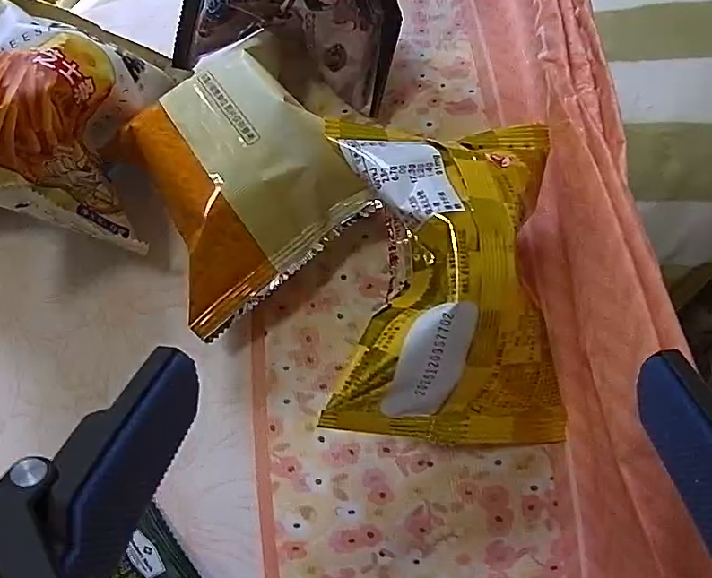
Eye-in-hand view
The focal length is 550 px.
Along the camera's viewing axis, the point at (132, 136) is 20 cm out.
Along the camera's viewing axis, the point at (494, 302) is 15 cm out.
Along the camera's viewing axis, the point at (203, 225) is 18 cm out.
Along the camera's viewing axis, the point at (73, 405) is 22 cm out.
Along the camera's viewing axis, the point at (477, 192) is 16 cm out.
